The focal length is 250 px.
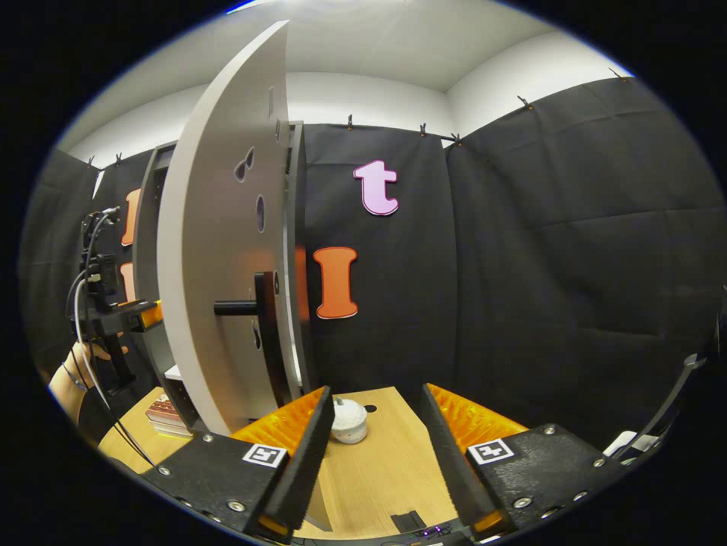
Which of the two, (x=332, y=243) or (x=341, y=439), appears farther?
(x=332, y=243)

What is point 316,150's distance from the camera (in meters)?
0.46

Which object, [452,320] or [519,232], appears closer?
[519,232]

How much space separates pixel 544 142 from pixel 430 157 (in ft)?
0.96

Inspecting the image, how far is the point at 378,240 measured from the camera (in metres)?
0.49

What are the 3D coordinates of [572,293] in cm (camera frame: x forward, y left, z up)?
(26.6, -31.7, -3.4)

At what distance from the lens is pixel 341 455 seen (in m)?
0.23

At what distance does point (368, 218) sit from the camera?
0.49 metres

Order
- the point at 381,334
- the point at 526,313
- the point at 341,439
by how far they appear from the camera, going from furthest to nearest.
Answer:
the point at 381,334
the point at 526,313
the point at 341,439

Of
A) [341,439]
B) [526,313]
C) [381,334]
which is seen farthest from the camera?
[381,334]

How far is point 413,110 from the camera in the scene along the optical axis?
782 millimetres

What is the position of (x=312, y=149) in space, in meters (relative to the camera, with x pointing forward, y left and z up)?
(0.457, 0.114, 0.304)

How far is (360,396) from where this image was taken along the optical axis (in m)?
0.43

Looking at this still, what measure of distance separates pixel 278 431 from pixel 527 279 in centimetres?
43.0

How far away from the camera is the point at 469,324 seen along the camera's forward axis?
1.596 feet

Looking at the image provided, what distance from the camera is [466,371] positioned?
0.48 meters

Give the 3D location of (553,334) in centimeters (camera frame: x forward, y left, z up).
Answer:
(29.2, -30.8, -11.1)

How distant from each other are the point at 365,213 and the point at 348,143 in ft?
0.64

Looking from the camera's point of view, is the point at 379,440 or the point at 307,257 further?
the point at 307,257

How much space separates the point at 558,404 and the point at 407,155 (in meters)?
0.66

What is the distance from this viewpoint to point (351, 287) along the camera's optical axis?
1.580ft

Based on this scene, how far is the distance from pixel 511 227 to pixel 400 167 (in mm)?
285

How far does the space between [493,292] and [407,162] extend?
37.6 cm
